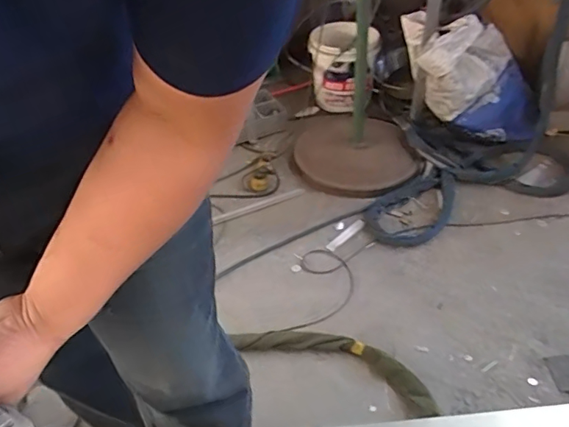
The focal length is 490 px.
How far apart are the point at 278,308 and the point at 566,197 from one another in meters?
1.028

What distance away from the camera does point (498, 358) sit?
112.8 centimetres

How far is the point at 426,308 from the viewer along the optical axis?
1245 mm

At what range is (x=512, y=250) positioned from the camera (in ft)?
4.492

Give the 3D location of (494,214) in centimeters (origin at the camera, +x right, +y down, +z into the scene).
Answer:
(65.7, 0.4, 148.9)

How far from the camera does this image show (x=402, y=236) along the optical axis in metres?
1.421

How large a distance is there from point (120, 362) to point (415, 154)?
4.138 feet

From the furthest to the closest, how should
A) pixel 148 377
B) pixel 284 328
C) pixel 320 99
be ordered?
pixel 320 99 → pixel 284 328 → pixel 148 377

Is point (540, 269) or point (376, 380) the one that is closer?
point (376, 380)

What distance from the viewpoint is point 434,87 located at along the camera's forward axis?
5.097 feet

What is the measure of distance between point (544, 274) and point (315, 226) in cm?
66.4

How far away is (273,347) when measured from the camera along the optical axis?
116.9 centimetres

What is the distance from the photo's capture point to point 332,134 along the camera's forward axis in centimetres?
167.9

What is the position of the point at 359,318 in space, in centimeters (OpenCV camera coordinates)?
(19.4, 26.7, 121.4)

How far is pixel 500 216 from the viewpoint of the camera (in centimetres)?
146.8

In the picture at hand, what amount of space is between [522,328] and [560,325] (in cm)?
9.8

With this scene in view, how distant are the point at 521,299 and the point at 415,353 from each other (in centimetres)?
35.1

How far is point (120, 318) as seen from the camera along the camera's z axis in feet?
1.709

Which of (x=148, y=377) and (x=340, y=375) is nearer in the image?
(x=148, y=377)

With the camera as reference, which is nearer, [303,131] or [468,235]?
[468,235]

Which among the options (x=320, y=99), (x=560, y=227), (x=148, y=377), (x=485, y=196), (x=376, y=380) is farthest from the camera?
(x=320, y=99)

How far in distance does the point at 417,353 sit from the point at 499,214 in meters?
0.582

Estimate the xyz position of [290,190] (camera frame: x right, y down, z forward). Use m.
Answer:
(0.021, -0.073, 1.579)
